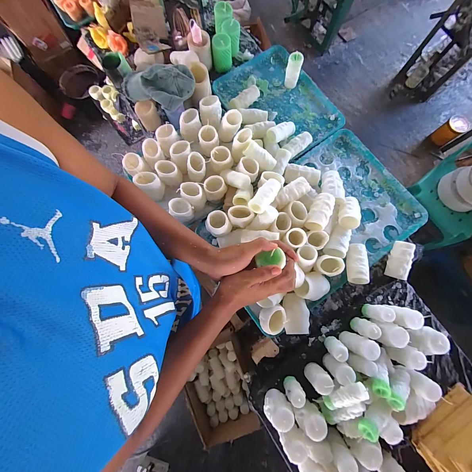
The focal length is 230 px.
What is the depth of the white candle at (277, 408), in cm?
59.5
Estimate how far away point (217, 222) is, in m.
0.693
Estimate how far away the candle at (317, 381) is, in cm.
60.9
